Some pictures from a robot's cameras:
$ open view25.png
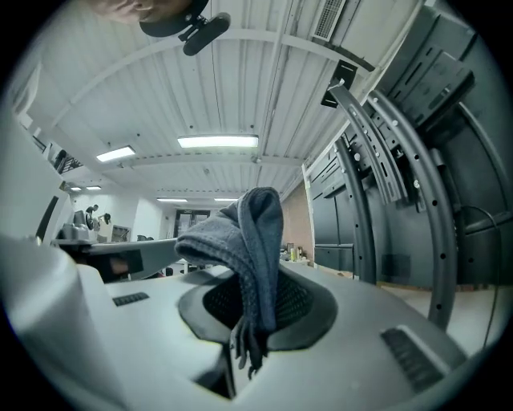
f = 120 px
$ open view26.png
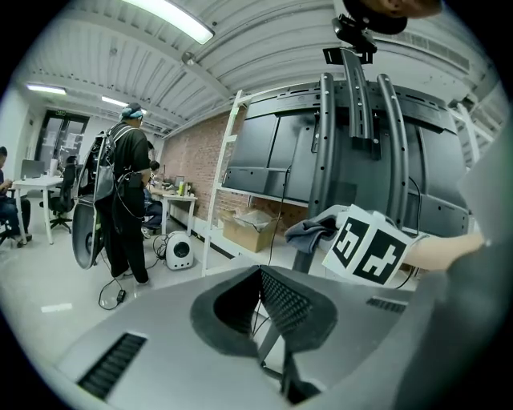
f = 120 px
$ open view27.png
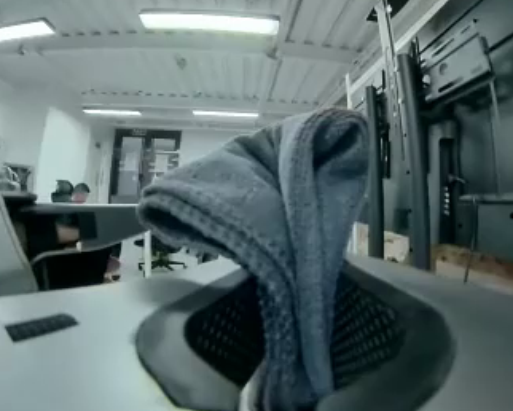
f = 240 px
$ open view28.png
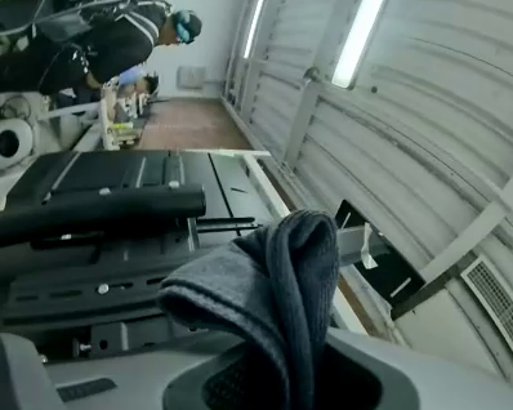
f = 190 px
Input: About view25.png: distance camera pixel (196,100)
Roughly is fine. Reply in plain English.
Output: Estimated at 1.2 m.
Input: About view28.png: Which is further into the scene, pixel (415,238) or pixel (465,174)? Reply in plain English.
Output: Pixel (415,238) sits farther back.
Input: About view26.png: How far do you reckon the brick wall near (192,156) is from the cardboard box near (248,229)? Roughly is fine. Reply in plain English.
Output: About 2.6 m apart.
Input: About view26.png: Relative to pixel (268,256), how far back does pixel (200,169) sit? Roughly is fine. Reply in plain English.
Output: Roughly 1.5 m farther from the camera.
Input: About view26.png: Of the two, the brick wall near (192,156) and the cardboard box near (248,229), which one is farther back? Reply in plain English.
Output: That would be the brick wall.
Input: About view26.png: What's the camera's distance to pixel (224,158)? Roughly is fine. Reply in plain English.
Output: It's 1.0 m away.
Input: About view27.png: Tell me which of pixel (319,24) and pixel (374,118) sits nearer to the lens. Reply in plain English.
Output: Pixel (374,118) is closer.
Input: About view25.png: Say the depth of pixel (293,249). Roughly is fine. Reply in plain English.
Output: About 2.3 m from the camera.
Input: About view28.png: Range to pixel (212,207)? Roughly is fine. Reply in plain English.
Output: Roughly 0.5 m.
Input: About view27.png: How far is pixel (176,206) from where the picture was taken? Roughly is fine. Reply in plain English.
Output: Roughly 0.1 m.
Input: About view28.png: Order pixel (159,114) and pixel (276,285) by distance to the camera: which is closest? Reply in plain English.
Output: pixel (276,285)
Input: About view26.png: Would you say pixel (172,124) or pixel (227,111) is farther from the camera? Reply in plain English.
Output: Pixel (172,124) is deeper.
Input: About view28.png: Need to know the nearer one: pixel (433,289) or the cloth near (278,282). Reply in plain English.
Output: The cloth near (278,282) is in front.
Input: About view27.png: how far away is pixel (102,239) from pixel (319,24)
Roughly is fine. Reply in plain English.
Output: roughly 2.7 m
